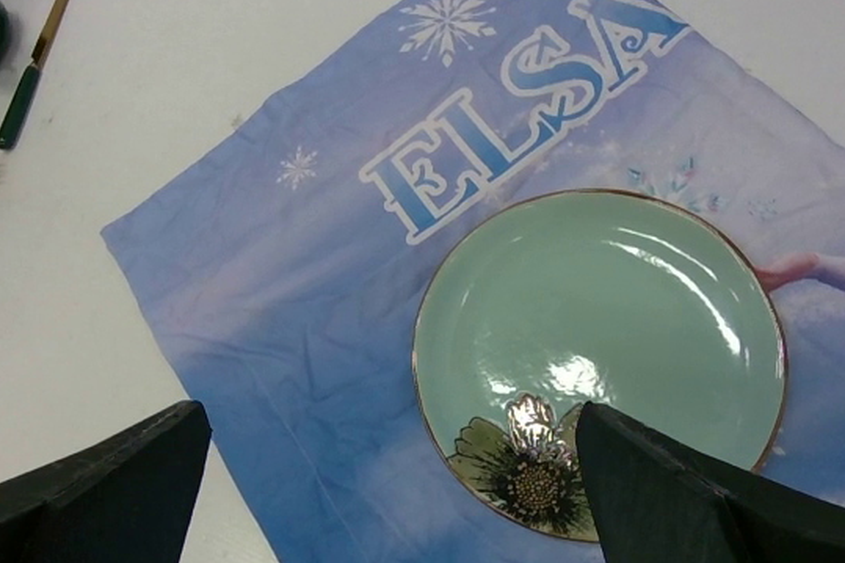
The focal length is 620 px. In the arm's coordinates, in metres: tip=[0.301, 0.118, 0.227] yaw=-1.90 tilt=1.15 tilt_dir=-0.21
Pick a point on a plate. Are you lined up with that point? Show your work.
Plate: pixel (587, 295)
Spot straight below the gripper: (495, 462)
Gap right in the image ~ 0.057 m
Gap up in the image ~ 0.096 m
Image right, in the arm's axes = (cos(yaw), sin(yaw)) = (cos(-1.90), sin(-1.90)) = (-0.323, -0.946)
Image up, in the arm's axes = (-sin(yaw), cos(yaw)) = (0.946, -0.323)
Move = gap right * image right + gap up * image up = 0.057 * (-0.323, -0.946) + 0.096 * (0.946, -0.323) = (0.072, -0.085) m
Goal = tip + move = (0.301, 0.118) + (0.072, -0.085) = (0.373, 0.033) m
Distance to move = sqrt(0.072**2 + (-0.085)**2) = 0.111 m
Lined up (within 0.02 m)? 0.111 >= 0.02, so no
